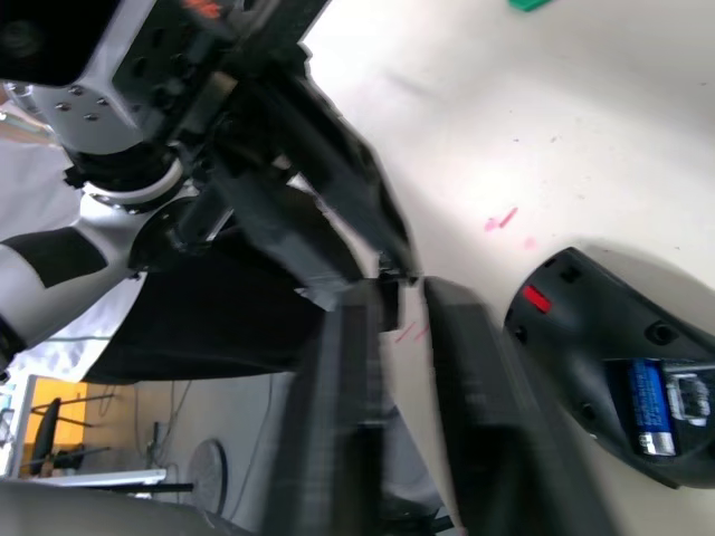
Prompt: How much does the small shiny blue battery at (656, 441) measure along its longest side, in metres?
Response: 0.034 m.

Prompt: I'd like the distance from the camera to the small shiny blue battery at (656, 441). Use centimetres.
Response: 15.8 cm.

